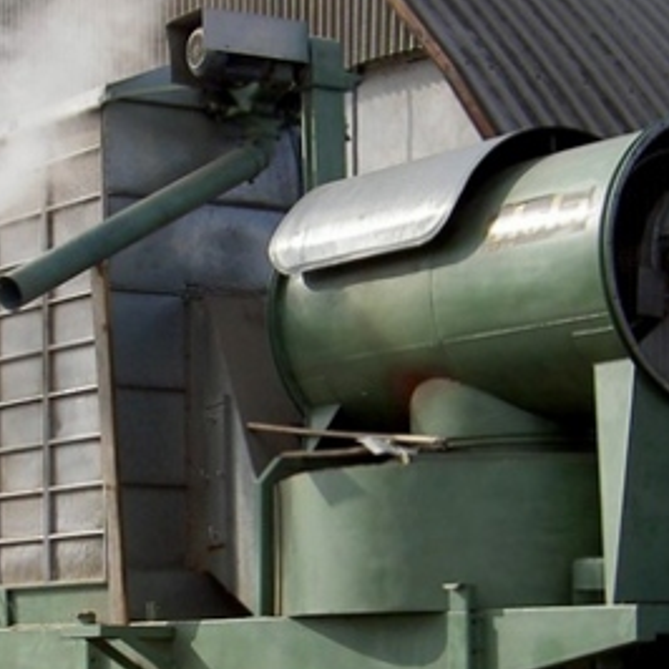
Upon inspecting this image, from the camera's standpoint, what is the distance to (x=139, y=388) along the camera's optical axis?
12752mm

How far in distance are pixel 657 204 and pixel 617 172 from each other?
38 centimetres

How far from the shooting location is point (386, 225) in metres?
10.7

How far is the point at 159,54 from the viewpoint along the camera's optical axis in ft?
67.8

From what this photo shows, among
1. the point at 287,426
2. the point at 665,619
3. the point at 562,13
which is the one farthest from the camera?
the point at 562,13

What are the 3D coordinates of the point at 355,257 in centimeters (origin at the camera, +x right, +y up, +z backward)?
(10, 37, -1089)

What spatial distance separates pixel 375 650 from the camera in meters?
10.6

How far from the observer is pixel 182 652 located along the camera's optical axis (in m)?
12.0

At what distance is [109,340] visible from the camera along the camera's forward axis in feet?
41.4

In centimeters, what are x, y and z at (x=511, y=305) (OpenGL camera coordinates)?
(79, 13, -1020)

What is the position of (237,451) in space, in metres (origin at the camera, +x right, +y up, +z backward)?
(-0.52, -0.63, -12.35)

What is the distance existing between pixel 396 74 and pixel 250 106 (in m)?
6.39

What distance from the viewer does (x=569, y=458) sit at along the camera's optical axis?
1036 centimetres

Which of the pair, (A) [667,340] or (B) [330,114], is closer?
(A) [667,340]

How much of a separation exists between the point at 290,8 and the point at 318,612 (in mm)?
10140

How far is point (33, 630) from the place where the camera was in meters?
13.0

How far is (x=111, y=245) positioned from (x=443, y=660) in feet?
10.4

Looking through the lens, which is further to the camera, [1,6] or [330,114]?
[1,6]

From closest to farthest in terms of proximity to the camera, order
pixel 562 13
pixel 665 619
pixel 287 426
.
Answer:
pixel 665 619, pixel 287 426, pixel 562 13

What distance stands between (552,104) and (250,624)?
8601mm

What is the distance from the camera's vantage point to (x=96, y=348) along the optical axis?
12691mm

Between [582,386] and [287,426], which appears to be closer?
[582,386]

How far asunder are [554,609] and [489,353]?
124 centimetres
